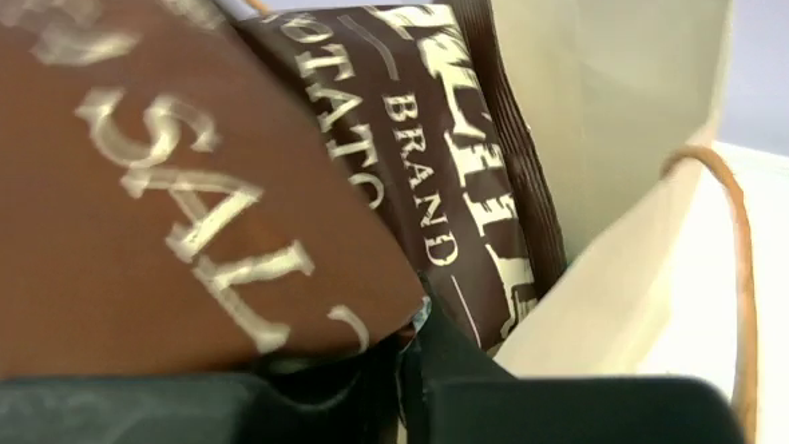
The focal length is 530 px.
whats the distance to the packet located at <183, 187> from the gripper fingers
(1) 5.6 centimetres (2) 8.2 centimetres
2
